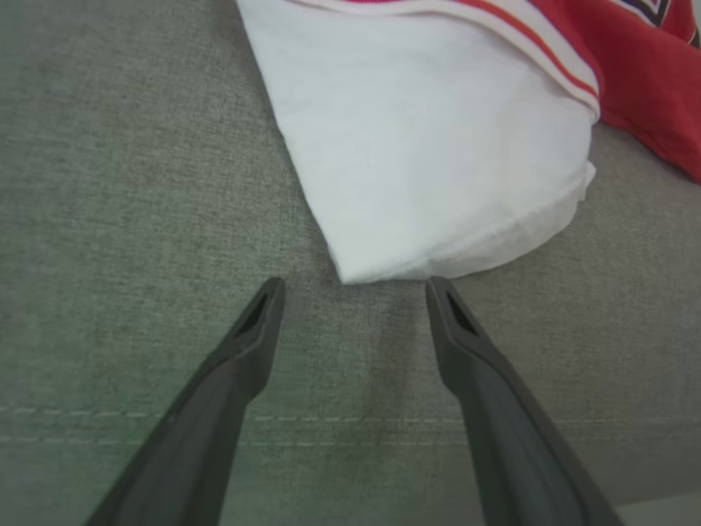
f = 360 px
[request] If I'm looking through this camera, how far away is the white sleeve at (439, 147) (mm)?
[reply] The camera is 113 mm from the white sleeve at (439, 147).
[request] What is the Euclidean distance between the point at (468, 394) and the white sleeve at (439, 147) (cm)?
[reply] Straight line: 8 cm.
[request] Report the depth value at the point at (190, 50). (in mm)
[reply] Somewhere near 106 mm.
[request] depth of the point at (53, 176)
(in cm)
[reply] Looks like 9 cm.
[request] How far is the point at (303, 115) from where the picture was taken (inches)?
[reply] It's roughly 4 in from the lens.
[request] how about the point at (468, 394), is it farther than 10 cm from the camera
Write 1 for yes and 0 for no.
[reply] 0
